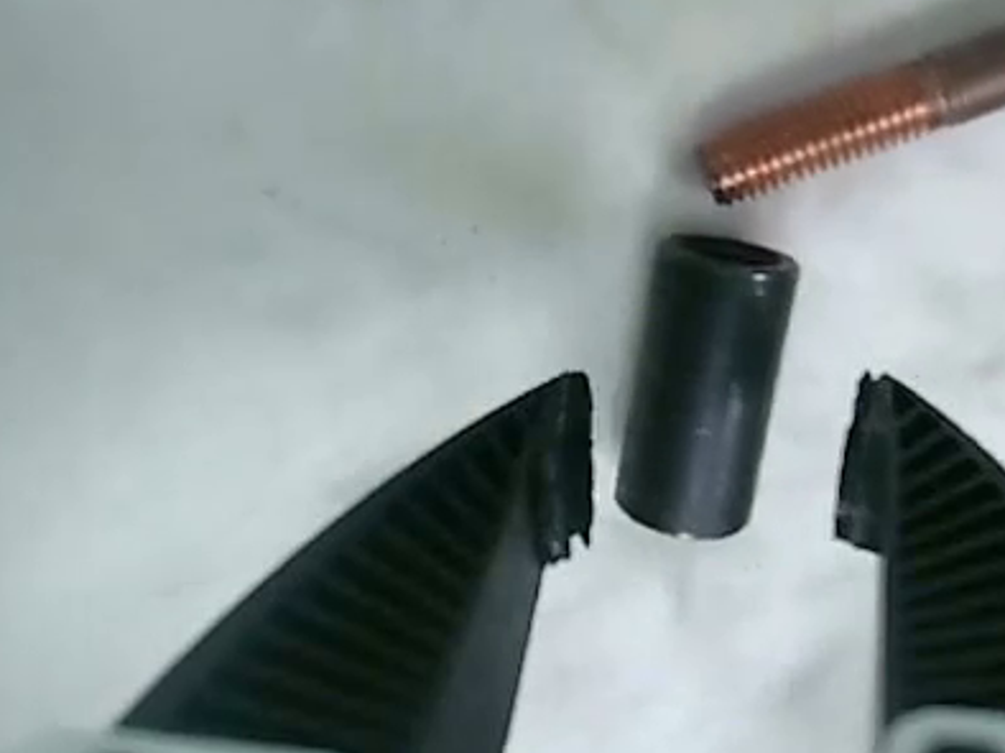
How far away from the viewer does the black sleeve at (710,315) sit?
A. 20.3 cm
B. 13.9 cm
B. 13.9 cm
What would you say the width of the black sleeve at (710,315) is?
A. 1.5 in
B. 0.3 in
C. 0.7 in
C. 0.7 in
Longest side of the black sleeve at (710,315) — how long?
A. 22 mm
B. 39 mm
B. 39 mm
